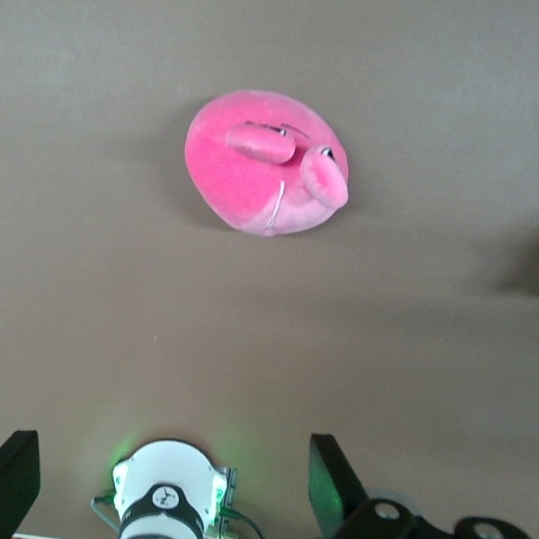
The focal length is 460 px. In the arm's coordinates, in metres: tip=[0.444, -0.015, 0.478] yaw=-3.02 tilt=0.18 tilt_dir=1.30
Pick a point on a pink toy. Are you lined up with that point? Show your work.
Pink toy: pixel (267, 162)
Spot straight below the gripper: (219, 245)
Error right in the picture ~ 0.052 m
Error up in the picture ~ 0.105 m
Picture right, in the arm's axes = (cos(yaw), sin(yaw)) = (cos(-3.02), sin(-3.02)) = (-0.993, -0.121)
Picture up, in the arm's axes = (-sin(yaw), cos(yaw)) = (0.121, -0.993)
Move = error right * picture right + error up * picture up = 0.052 * (-0.993, -0.121) + 0.105 * (0.121, -0.993) = (-0.039, -0.111) m
Goal = tip + move = (0.444, -0.015) + (-0.039, -0.111) = (0.405, -0.126) m
Length of the move = sqrt((-0.039)**2 + (-0.111)**2) = 0.118 m
Lined up (within 0.02 m)? 0.118 >= 0.02, so no
